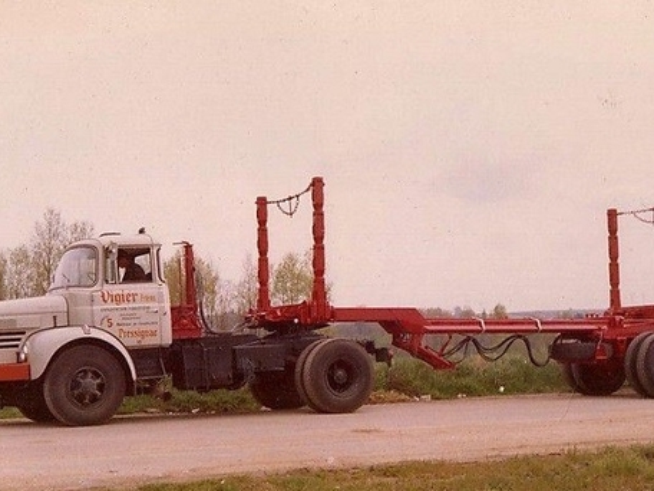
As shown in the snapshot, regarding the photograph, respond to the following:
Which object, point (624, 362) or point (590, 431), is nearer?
point (590, 431)

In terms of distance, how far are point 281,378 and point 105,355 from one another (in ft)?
12.1

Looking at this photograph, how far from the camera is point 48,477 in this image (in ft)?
33.6

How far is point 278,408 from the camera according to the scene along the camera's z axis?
18383 millimetres

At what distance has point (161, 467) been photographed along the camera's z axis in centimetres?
1080

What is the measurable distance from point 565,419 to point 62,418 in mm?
6721

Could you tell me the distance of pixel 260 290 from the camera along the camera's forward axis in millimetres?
18081

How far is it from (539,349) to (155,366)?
28.3ft

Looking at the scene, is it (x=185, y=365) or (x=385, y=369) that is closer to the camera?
(x=185, y=365)

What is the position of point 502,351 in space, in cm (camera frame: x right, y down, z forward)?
(312, 187, 1990)

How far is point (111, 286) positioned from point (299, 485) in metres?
7.04

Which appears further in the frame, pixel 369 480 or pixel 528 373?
pixel 528 373

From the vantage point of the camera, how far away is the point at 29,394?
15.5 m

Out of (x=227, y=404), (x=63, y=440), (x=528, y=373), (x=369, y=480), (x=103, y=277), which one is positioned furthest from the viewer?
(x=528, y=373)

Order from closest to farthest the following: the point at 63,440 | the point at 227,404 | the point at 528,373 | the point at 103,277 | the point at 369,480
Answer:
the point at 369,480 < the point at 63,440 < the point at 103,277 < the point at 227,404 < the point at 528,373

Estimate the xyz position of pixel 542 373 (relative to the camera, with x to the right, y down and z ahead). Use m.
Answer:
(4.43, 2.63, 22.93)

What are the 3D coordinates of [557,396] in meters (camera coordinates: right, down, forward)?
(4.23, 2.78, 20.52)

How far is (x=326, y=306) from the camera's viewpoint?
17.2 meters

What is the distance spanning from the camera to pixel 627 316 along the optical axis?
2129 cm

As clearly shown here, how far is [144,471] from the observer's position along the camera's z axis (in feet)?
34.5

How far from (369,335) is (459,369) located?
434 centimetres

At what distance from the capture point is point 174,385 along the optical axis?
16748 millimetres

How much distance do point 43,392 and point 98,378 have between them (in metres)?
0.73
